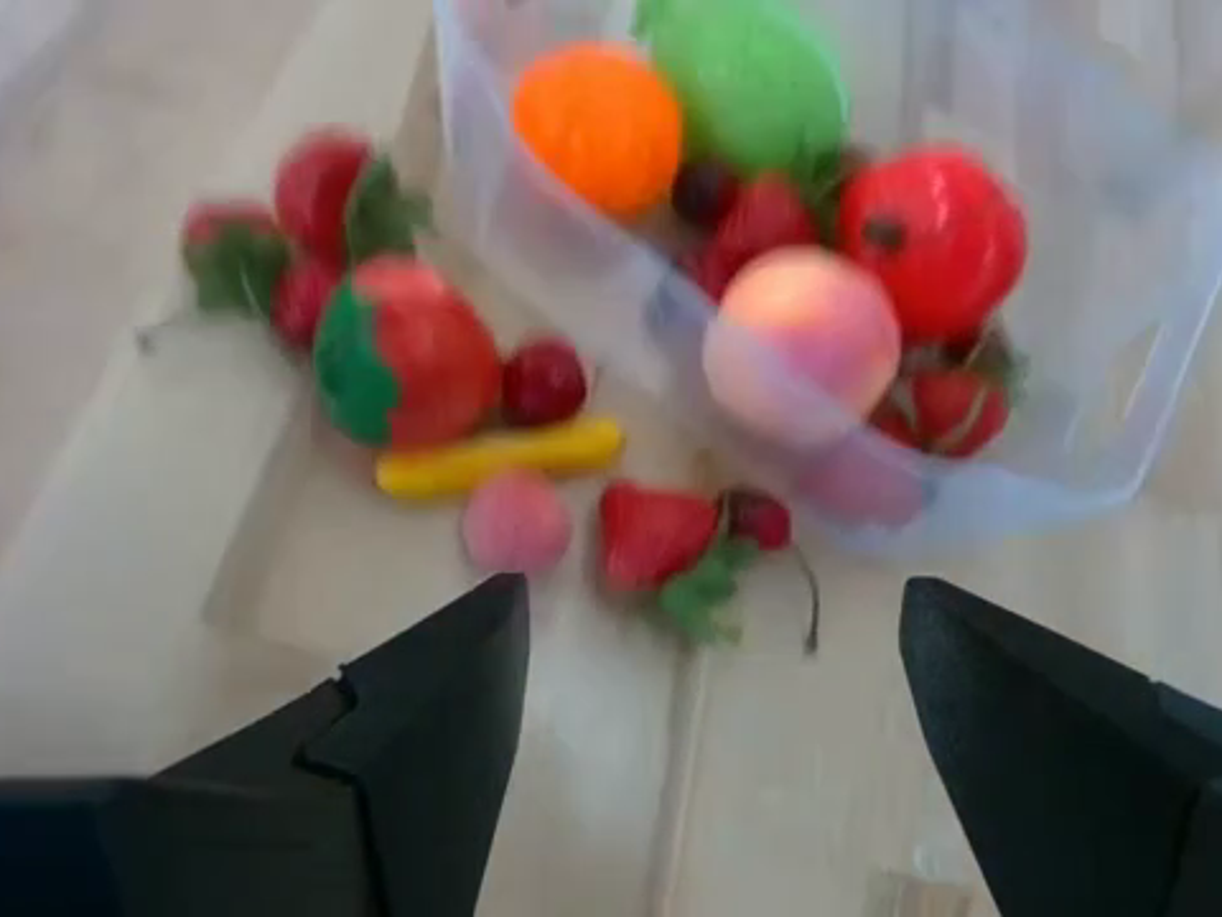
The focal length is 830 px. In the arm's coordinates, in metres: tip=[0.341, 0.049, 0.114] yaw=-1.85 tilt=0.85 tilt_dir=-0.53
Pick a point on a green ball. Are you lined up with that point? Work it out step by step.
Green ball: pixel (742, 59)
Going straight down, the gripper lands at: (566, 735)
Offset right in the picture ≈ 0.037 m
Offset up in the picture ≈ 0.191 m
Picture right, in the arm's axes = (cos(yaw), sin(yaw)) = (cos(-1.85), sin(-1.85)) = (-0.276, -0.961)
Picture up, in the arm's axes = (-sin(yaw), cos(yaw)) = (0.961, -0.276)
Move = offset right × picture right + offset up × picture up = 0.037 × (-0.276, -0.961) + 0.191 × (0.961, -0.276) = (0.173, -0.088) m
Goal = tip + move = (0.341, 0.049) + (0.173, -0.088) = (0.514, -0.039) m
Distance to move = √(0.173² + (-0.088)²) = 0.194 m
Lined up (within 0.02 m)? 0.194 ≥ 0.02, so no
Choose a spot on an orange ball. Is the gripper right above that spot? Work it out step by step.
Orange ball: pixel (594, 100)
Going straight down, the gripper lands at: (566, 735)
Offset right in the picture ≈ -0.008 m, ignoring height (the point only appears right of the landing spot because of the viewpoint)
Offset up in the picture ≈ 0.164 m
Picture right, in the arm's axes = (cos(yaw), sin(yaw)) = (cos(-1.85), sin(-1.85)) = (-0.276, -0.961)
Picture up, in the arm's axes = (-sin(yaw), cos(yaw)) = (0.961, -0.276)
Move = offset right × picture right + offset up × picture up = -0.008 × (-0.276, -0.961) + 0.164 × (0.961, -0.276) = (0.160, -0.038) m
Goal = tip + move = (0.341, 0.049) + (0.160, -0.038) = (0.501, 0.011) m
Distance to move = √(0.160² + (-0.038)²) = 0.164 m
Lined up (within 0.02 m)? 0.164 ≥ 0.02, so no
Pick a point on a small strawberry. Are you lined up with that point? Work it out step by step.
Small strawberry: pixel (311, 281)
Going straight down, the gripper lands at: (566, 735)
Offset right in the picture ≈ -0.075 m
Offset up in the picture ≈ 0.104 m
Picture right, in the arm's axes = (cos(yaw), sin(yaw)) = (cos(-1.85), sin(-1.85)) = (-0.276, -0.961)
Picture up, in the arm's axes = (-sin(yaw), cos(yaw)) = (0.961, -0.276)
Move = offset right × picture right + offset up × picture up = -0.075 × (-0.276, -0.961) + 0.104 × (0.961, -0.276) = (0.121, 0.043) m
Goal = tip + move = (0.341, 0.049) + (0.121, 0.043) = (0.462, 0.092) m
Distance to move = √(0.121² + 0.043²) = 0.128 m
Lined up (within 0.02 m)? 0.128 ≥ 0.02, so no
